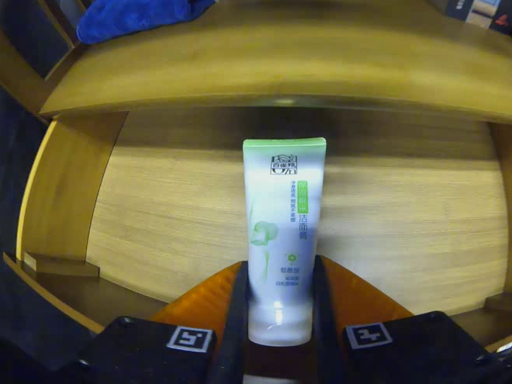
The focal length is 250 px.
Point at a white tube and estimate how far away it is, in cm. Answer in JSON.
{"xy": [282, 160], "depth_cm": 12.5}
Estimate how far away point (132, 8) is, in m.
0.19
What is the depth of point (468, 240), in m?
0.21
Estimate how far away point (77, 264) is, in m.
0.20
